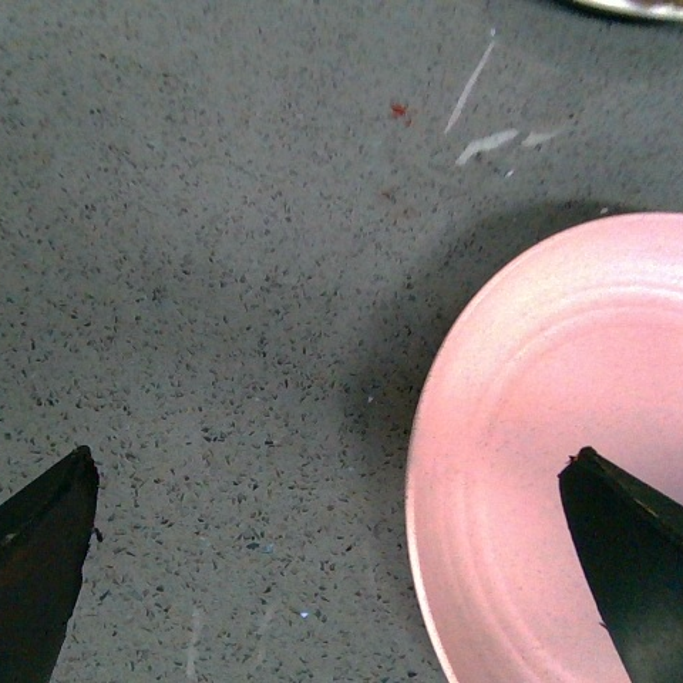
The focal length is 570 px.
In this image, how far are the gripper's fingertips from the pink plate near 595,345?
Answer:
It measures 180 mm.
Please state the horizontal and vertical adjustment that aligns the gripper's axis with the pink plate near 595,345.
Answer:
It's 122 mm to the right and 45 mm down.
